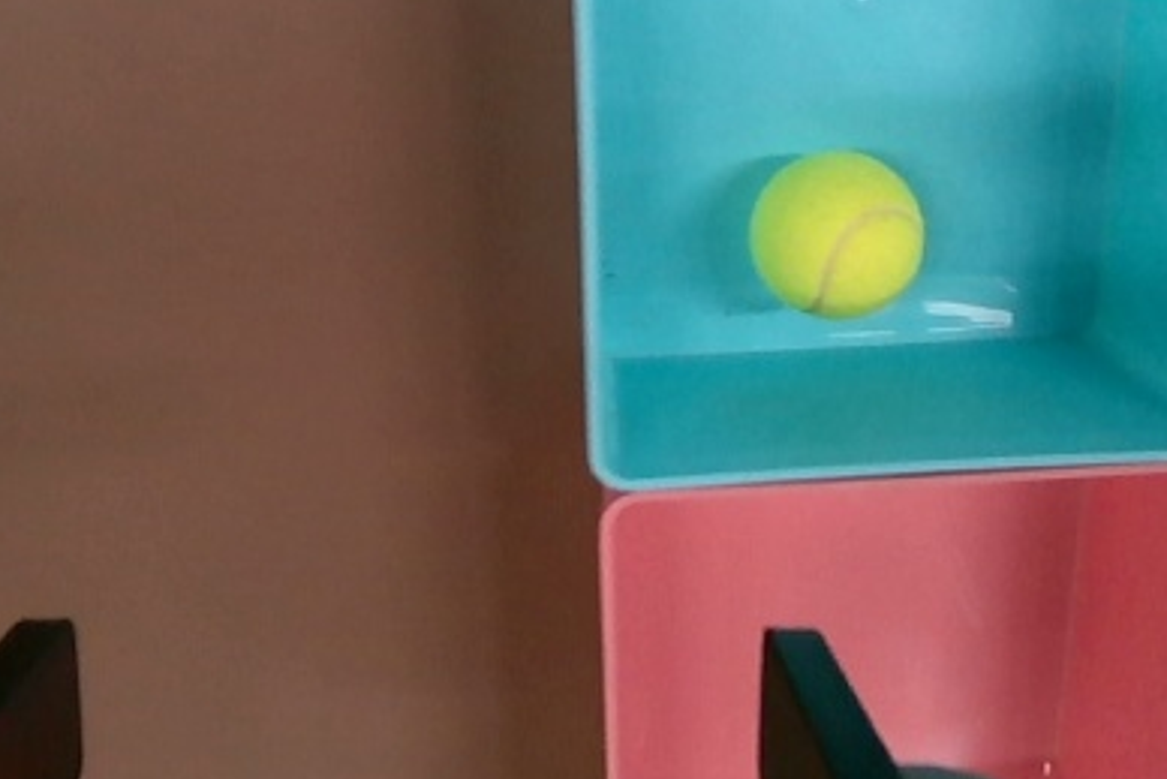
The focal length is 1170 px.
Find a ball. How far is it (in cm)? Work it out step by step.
Location: (834, 230)
Edges: (750, 234), (924, 234)
Apparent size = 924 - 750 = 174 px
Physical size ≈ 6.5 cm
Distance = focal length * physical size / apparent size = 1170 * 6.5 / 174 = 43.7 cm
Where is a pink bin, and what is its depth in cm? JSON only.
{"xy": [651, 705], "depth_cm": 55.3}
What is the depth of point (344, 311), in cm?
50.2
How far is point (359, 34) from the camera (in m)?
0.470
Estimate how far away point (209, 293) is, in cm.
49.8
